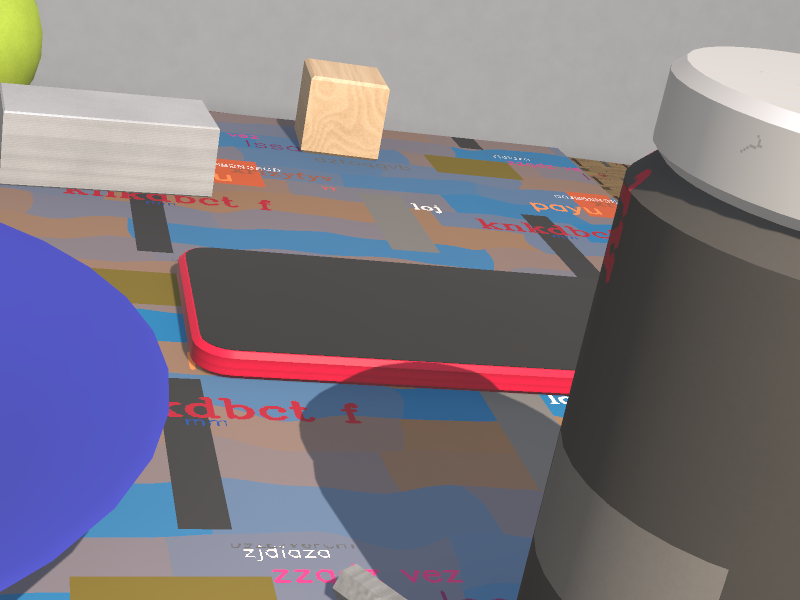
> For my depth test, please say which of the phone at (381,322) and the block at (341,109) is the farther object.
The block.
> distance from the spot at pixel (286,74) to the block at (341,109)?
3444 millimetres.
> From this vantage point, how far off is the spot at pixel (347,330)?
363 millimetres.
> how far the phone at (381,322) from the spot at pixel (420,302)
23 millimetres.
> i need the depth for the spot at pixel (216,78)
3883 millimetres.
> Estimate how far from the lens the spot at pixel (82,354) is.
302 millimetres.
